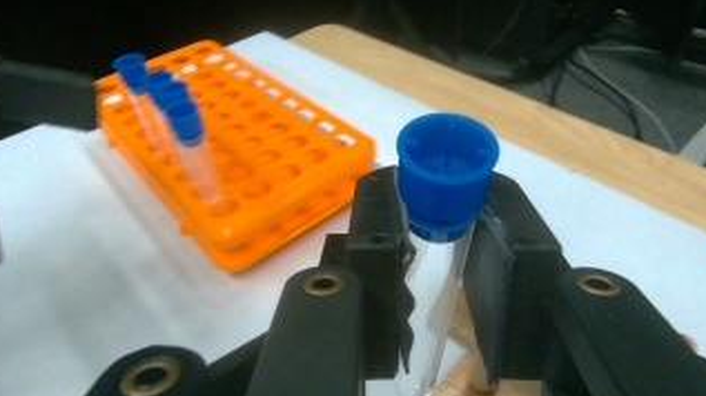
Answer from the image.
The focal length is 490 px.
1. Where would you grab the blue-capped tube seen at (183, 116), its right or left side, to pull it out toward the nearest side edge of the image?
left
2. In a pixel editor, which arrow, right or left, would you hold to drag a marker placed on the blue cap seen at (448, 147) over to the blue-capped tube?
left
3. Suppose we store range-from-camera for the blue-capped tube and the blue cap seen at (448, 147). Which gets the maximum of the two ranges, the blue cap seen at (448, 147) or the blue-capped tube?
the blue-capped tube
